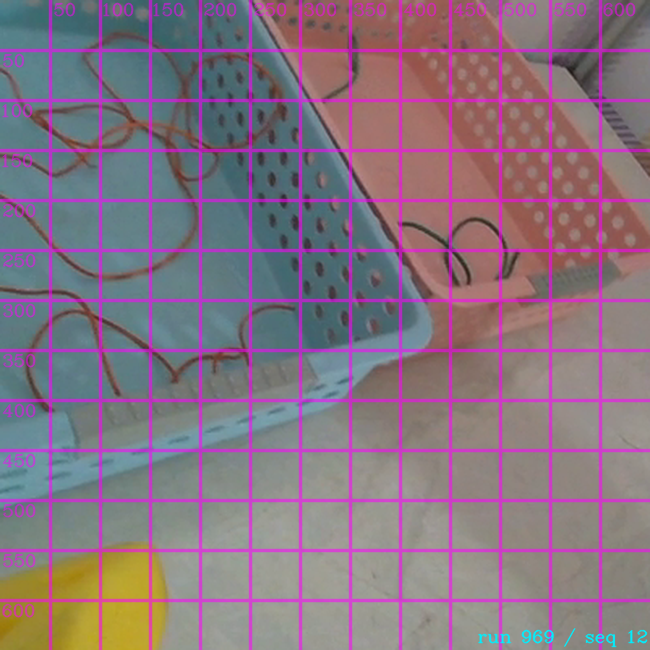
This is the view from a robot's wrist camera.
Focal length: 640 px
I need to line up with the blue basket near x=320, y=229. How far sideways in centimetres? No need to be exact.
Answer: left: 5 centimeters
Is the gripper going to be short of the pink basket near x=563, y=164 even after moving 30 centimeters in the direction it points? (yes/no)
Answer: yes
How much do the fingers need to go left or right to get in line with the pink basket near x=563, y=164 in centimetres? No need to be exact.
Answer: right: 11 centimeters
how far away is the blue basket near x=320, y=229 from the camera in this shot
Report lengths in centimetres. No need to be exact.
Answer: 31 centimeters
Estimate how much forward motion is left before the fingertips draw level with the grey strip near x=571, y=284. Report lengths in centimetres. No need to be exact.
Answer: 25 centimeters
